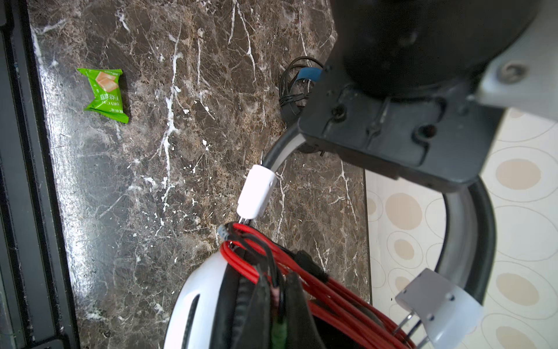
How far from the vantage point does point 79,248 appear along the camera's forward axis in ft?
0.99

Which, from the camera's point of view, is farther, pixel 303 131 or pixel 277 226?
pixel 277 226

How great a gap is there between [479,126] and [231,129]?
15.78 inches

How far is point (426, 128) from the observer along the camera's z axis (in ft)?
0.22

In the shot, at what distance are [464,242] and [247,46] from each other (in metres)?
0.47

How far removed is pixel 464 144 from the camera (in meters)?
0.06

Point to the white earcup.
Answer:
(193,290)

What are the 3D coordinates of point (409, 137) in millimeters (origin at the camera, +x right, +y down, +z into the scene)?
(46, -11, 69)

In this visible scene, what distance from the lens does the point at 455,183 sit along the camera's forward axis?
0.198 feet

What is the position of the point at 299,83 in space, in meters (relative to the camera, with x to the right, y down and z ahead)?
(0.055, -0.213, 0.506)

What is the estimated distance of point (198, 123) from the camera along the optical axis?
38.5cm

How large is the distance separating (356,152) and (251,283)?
86mm

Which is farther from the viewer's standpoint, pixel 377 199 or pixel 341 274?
pixel 377 199

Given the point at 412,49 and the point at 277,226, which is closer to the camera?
the point at 412,49

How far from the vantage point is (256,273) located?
107 mm

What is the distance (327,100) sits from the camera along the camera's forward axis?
0.282 feet

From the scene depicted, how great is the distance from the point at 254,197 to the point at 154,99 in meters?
0.32

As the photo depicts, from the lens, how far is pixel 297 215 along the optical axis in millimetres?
509
